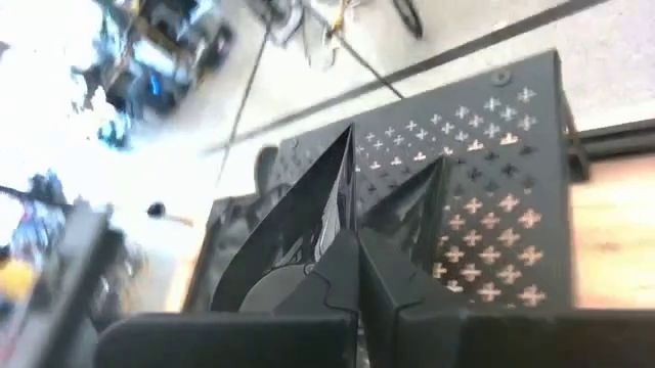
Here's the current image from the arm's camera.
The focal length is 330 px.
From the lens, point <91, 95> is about 14 feet away.
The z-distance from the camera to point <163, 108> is 16 feet.
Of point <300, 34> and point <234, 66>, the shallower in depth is point <300, 34>.
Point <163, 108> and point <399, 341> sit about 18 feet from each other.
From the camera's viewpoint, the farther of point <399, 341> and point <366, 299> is point <366, 299>.
